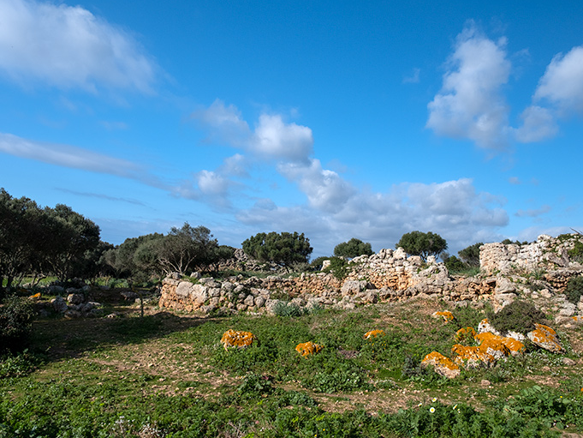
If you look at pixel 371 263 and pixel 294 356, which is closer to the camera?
pixel 294 356

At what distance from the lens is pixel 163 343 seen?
1348cm

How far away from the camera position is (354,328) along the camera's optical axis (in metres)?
13.0

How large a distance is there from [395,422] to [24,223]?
997 inches

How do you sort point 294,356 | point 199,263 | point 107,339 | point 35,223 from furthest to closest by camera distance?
1. point 199,263
2. point 35,223
3. point 107,339
4. point 294,356

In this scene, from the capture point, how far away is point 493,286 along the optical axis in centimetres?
1648

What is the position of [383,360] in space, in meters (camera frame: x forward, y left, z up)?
(9.98, -2.72, -4.20)

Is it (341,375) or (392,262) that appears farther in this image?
(392,262)

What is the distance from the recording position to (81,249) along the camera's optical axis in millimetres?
31949

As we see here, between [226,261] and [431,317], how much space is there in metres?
42.0

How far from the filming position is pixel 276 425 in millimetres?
5698

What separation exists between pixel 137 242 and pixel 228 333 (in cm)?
3985

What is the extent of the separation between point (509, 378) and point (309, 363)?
203 inches

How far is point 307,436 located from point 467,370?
5.61 metres

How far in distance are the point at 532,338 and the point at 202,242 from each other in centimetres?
3086

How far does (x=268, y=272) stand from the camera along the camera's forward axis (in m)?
43.4

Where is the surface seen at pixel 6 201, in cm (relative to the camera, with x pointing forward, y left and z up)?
(2158, 1766, 108)

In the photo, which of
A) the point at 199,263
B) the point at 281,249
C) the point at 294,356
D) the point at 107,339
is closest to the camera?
the point at 294,356

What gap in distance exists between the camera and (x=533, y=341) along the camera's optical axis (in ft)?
32.2

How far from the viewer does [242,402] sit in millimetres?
7310

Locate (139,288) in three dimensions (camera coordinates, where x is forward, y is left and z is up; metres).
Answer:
(32.36, 14.29, -6.57)

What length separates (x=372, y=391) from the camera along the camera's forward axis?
8217 mm

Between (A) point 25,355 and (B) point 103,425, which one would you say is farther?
(A) point 25,355
